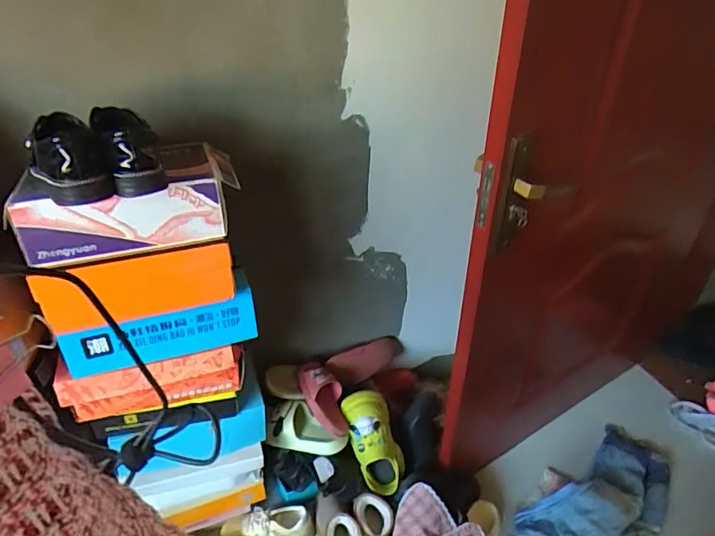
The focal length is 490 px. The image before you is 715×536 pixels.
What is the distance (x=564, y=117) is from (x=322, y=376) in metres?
0.841

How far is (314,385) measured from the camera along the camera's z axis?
50.54 inches

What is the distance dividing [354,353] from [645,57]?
3.211 feet

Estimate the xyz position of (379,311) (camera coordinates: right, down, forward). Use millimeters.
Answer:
(64, 128, 1447)

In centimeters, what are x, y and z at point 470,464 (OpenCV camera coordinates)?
(33.5, 58.4, 145.9)

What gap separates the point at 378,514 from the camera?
1268 millimetres

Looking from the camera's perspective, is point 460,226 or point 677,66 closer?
point 677,66

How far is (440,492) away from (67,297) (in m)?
0.971

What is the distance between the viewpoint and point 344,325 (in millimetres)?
1441

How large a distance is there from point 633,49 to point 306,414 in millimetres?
1104

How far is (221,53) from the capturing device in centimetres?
104.6

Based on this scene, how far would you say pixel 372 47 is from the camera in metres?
0.921

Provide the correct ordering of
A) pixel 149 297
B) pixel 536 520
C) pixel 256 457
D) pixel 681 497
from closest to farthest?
pixel 149 297 < pixel 256 457 < pixel 536 520 < pixel 681 497

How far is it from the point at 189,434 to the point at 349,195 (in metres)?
0.651

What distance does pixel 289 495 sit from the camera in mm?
1329

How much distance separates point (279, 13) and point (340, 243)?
24.37 inches

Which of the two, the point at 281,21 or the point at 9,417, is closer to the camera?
the point at 9,417

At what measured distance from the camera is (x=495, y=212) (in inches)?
34.42

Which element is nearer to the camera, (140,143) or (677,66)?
(140,143)

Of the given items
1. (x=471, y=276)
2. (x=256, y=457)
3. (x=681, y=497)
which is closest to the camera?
(x=471, y=276)

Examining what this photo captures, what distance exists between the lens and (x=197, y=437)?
1.114 metres

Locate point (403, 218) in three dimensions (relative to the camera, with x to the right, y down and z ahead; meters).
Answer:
(0.125, -0.134, 1.340)

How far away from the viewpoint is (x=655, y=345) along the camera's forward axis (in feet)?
5.805
